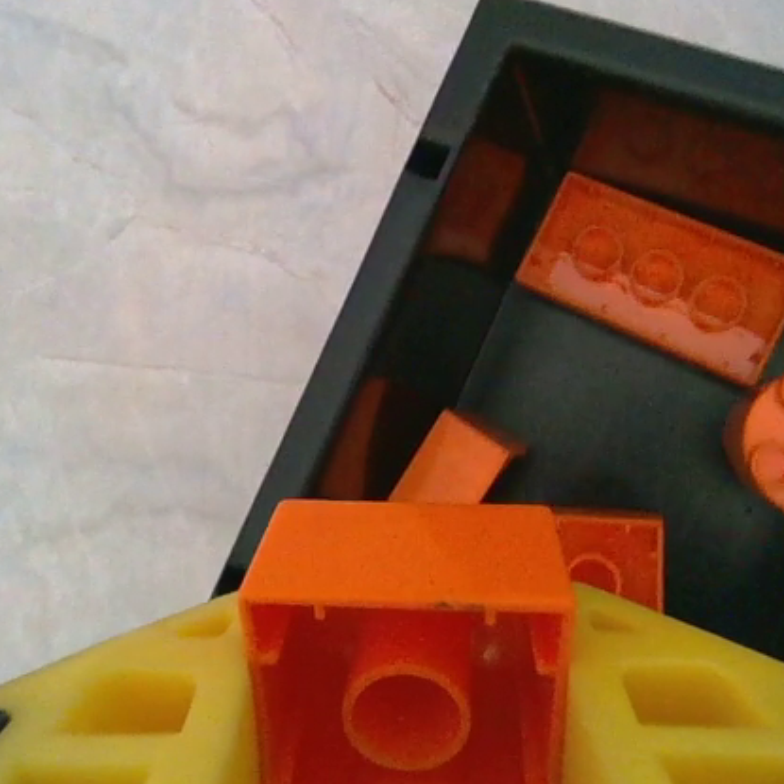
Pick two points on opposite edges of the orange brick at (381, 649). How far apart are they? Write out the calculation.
Physical span ≈ 3.0 cm
Edges: (246, 649), (567, 649)
Apparent span = 567 - 246 = 321 px
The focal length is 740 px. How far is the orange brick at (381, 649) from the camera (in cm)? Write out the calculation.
Distance from the camera = focal length × physical span / apparent span = 740 × 3.0 / 321 = 6.9 cm
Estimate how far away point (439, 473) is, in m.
0.18
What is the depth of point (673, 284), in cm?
18.5
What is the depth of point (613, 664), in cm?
7.0
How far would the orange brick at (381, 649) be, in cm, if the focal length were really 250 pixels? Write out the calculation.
Distance from the camera = focal length × physical span / apparent span = 250 × 3.0 / 321 = 2.3 cm
